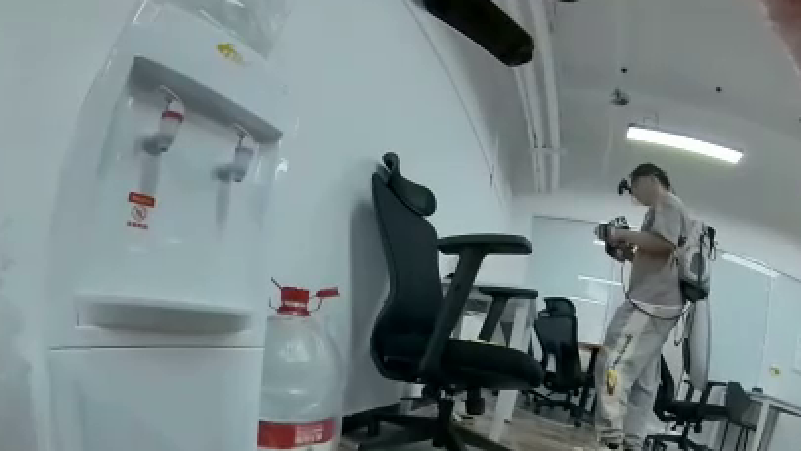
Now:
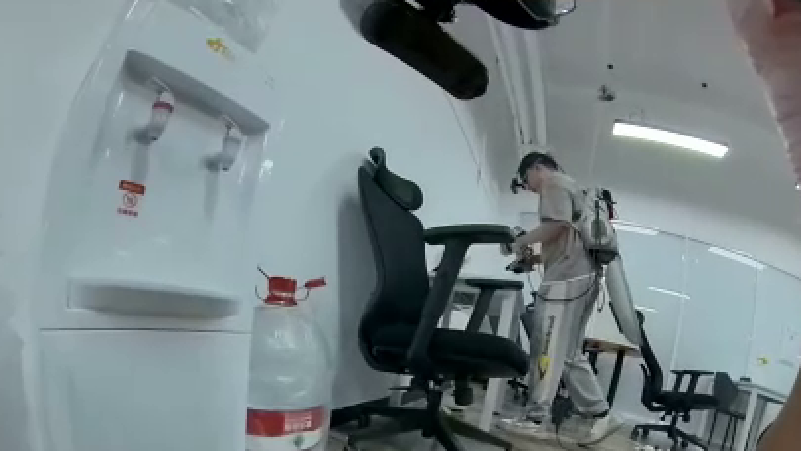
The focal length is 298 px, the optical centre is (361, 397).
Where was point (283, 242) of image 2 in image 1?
[296, 251]
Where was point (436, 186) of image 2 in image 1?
[448, 192]
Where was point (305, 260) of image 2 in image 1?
[318, 269]
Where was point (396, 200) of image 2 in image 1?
[410, 206]
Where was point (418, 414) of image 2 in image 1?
[428, 423]
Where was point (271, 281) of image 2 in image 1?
[284, 292]
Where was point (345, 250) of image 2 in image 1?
[357, 258]
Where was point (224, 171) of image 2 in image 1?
[236, 181]
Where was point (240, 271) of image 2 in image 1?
[252, 284]
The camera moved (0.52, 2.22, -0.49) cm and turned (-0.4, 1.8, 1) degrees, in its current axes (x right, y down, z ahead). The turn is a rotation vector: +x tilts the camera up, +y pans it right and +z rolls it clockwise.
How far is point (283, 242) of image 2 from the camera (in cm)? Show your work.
Same point in image 1: (296, 251)
Lens distortion: too large to triangulate
Depth by eye ≈ 78.1 cm
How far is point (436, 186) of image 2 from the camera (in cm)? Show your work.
Same point in image 1: (448, 192)
Lens distortion: too large to triangulate
Depth by eye ≈ 159.8 cm
